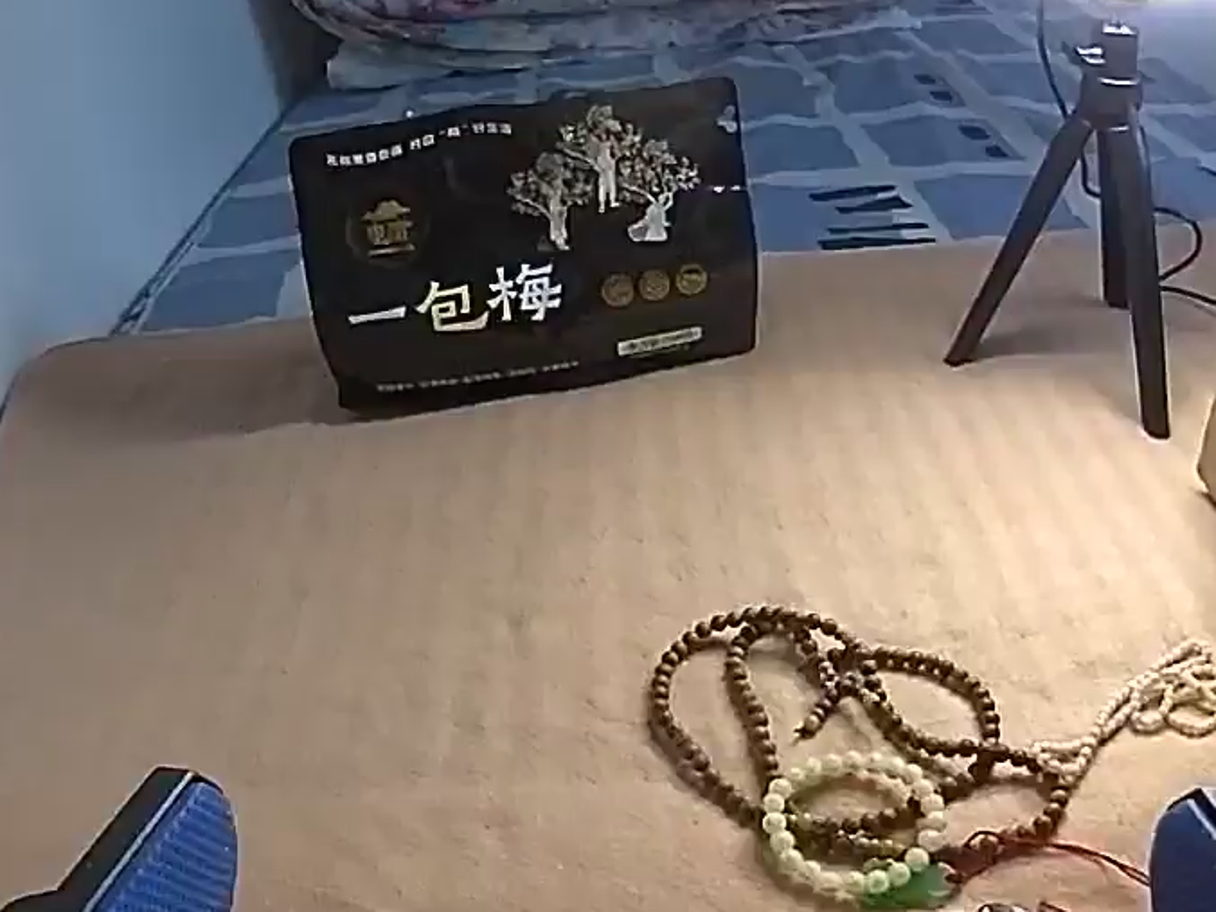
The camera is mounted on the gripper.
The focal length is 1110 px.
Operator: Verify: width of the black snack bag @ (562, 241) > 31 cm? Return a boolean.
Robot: false
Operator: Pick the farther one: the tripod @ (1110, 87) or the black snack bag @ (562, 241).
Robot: black snack bag
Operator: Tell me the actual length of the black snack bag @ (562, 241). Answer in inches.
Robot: 9.2
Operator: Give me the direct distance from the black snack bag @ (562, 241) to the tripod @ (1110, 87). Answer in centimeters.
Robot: 28.8
